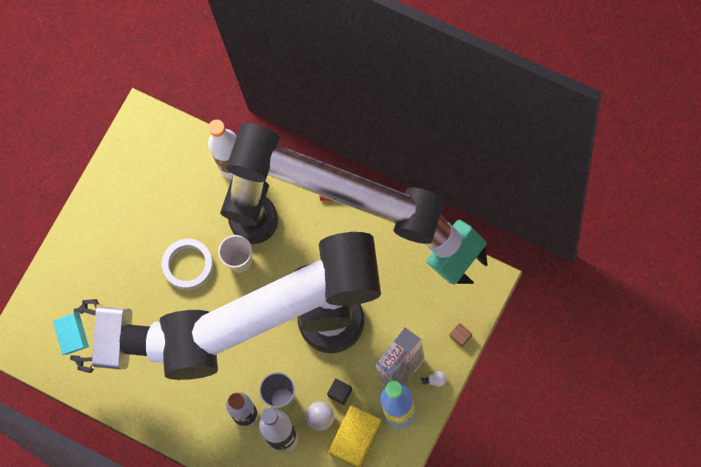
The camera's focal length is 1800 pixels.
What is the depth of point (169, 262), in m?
3.656
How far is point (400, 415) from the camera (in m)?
3.419
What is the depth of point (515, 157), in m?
3.972
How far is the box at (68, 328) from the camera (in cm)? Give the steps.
True size ≈ 7.0 cm
Edges: (65, 316), (75, 351)
Apparent size = sqrt((75 - 65)^2 + (351 - 316)^2) = 36 px
Distance from the camera = focal length * true size / apparent size = 1800 * 7.0 / 36 = 350.0 cm
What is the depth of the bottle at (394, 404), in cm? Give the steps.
True size ≈ 5.8 cm
Edges: (383, 408), (412, 400)
Apparent size = sqrt((412 - 383)^2 + (408 - 400)^2) = 30 px
Distance from the camera = focal length * true size / apparent size = 1800 * 5.8 / 30 = 348.0 cm
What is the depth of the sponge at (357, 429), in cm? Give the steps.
True size ≈ 10.4 cm
Edges: (343, 460), (366, 412)
Apparent size = sqrt((366 - 343)^2 + (460 - 412)^2) = 53 px
Distance from the camera = focal length * true size / apparent size = 1800 * 10.4 / 53 = 353.2 cm
